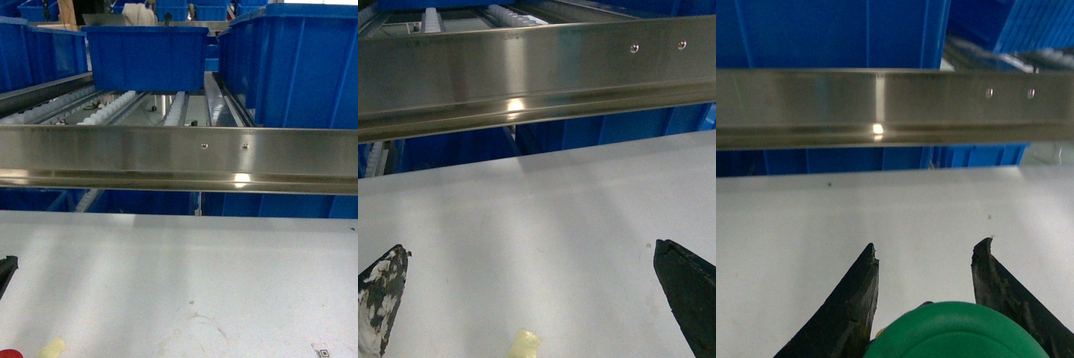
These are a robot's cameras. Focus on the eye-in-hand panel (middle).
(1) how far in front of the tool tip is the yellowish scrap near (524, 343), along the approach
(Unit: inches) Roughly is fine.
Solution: 3
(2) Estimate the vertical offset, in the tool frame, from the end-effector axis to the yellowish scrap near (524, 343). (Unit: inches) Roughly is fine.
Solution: down: 7
